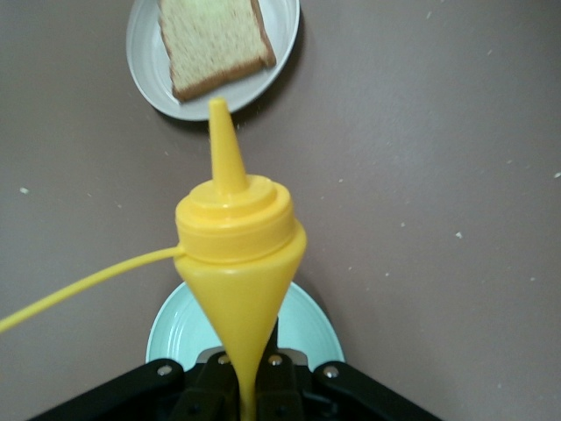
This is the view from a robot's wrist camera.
The distance between the lens and the surface at (80, 379) is 0.388 metres.
The distance between the lens and the yellow squeeze bottle at (238, 253) is 0.090 metres.
The distance between the lens and the surface at (223, 169) is 0.094 metres.
The distance between the lens and the surface at (429, 296) is 0.289 metres.
The distance between the lens and the surface at (387, 241) is 0.303 metres.
The distance between the lens and the surface at (453, 399) is 0.276 metres.
Looking through the camera, the surface at (224, 231) is about 0.088 metres away.
